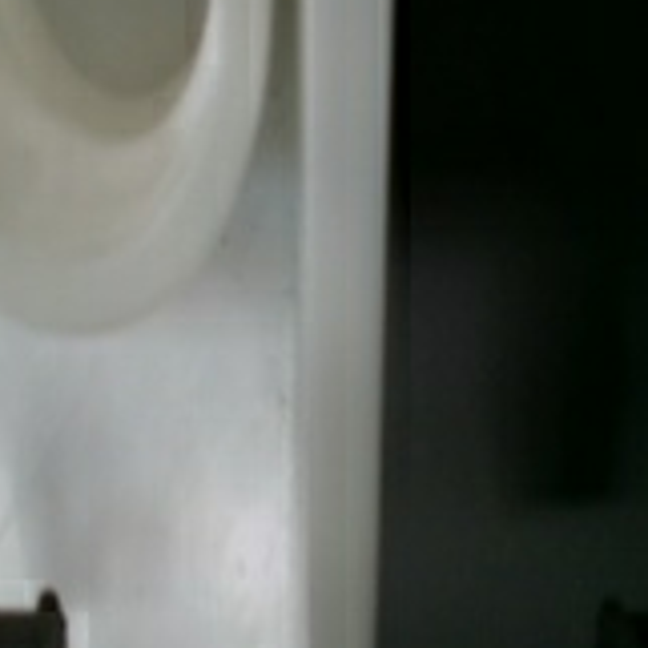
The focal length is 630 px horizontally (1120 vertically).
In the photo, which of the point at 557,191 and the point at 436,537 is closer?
the point at 557,191

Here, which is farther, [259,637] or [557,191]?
[259,637]

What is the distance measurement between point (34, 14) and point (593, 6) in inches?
2.65

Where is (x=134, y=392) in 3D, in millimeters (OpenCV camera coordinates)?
(-26, 5, 85)

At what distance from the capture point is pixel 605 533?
0.094m

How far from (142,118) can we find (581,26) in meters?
0.053

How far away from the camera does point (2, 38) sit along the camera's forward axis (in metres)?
0.072

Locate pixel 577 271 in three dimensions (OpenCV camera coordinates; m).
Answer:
(0.030, -0.004, 0.078)

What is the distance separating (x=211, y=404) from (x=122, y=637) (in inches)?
1.05

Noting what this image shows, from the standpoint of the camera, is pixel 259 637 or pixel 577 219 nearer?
pixel 577 219

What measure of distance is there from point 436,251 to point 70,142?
4.4cm

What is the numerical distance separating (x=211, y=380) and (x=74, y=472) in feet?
0.069

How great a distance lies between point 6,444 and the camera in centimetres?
8.6

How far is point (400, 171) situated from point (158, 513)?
0.146ft

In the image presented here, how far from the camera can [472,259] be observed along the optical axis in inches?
3.02

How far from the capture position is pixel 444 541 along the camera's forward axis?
0.097 meters

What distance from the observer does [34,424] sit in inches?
3.36

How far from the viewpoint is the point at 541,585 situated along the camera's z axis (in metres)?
0.096

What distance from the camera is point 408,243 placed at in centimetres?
7.6

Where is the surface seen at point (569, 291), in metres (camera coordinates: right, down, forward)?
(0.030, -0.002, 0.079)

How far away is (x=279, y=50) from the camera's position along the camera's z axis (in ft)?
0.243
